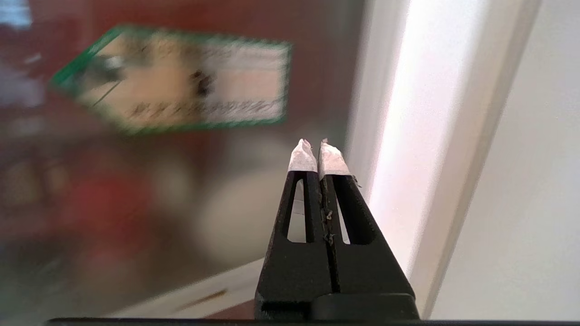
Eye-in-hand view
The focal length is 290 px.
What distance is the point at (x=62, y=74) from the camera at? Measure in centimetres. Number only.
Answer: 31.0
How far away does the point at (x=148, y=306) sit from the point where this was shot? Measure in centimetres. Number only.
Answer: 44.6
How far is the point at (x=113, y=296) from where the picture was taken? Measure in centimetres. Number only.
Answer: 41.8
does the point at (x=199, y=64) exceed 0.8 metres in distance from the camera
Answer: no
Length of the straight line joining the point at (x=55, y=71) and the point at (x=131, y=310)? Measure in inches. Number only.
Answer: 13.4
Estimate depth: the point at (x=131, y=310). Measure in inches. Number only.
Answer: 16.9
